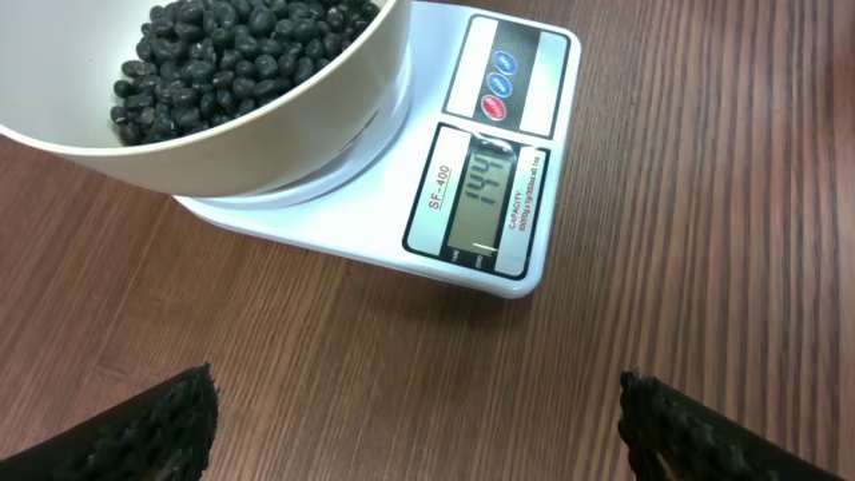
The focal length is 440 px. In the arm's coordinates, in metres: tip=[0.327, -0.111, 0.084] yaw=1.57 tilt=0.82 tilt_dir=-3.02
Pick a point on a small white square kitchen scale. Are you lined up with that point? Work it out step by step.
Small white square kitchen scale: at (429, 205)
Going straight down, the gripper lands at: (456, 399)
Offset right in the picture ≈ -0.010 m
Offset up in the picture ≈ 0.083 m
Picture right, in the arm's axes = (cos(yaw), sin(yaw)) = (cos(1.57), sin(1.57)) = (0.001, 1.000)
Picture up, in the arm's axes = (-sin(yaw), cos(yaw)) = (-1.000, 0.001)
Move = offset right · picture right + offset up · picture up = -0.010 · (0.001, 1.000) + 0.083 · (-1.000, 0.001) = (-0.083, -0.010) m
New position = tip + move = (0.327, -0.111) + (-0.083, -0.010) = (0.244, -0.121) m
Distance to move = √((-0.083)² + (-0.010)²) = 0.084 m
Lined up (within 0.02 m)? 0.084 ≥ 0.02, so no
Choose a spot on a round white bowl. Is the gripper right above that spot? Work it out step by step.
Round white bowl: at (70, 40)
Going straight down, the gripper lands at: (456, 399)
Offset right in the picture ≈ -0.166 m
Offset up in the picture ≈ 0.147 m
Picture right, in the arm's axes = (cos(yaw), sin(yaw)) = (cos(1.57), sin(1.57)) = (0.001, 1.000)
Picture up, in the arm's axes = (-sin(yaw), cos(yaw)) = (-1.000, 0.001)
Move = offset right · picture right + offset up · picture up = -0.166 · (0.001, 1.000) + 0.147 · (-1.000, 0.001) = (-0.147, -0.166) m
New position = tip + move = (0.327, -0.111) + (-0.147, -0.166) = (0.180, -0.277) m
Distance to move = √((-0.147)² + (-0.166)²) = 0.222 m
Lined up (within 0.02 m)? 0.222 ≥ 0.02, so no
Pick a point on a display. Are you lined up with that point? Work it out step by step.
Display: at (473, 235)
Going straight down, the gripper lands at: (456, 399)
Offset right in the picture ≈ 0.009 m
Offset up in the picture ≈ 0.069 m
Picture right, in the arm's axes = (cos(yaw), sin(yaw)) = (cos(1.57), sin(1.57)) = (0.001, 1.000)
Picture up, in the arm's axes = (-sin(yaw), cos(yaw)) = (-1.000, 0.001)
Move = offset right · picture right + offset up · picture up = 0.009 · (0.001, 1.000) + 0.069 · (-1.000, 0.001) = (-0.069, 0.009) m
New position = tip + move = (0.327, -0.111) + (-0.069, 0.009) = (0.258, -0.102) m
Distance to move = √((-0.069)² + 0.009²) = 0.070 m
Lined up (within 0.02 m)? 0.070 ≥ 0.02, so no
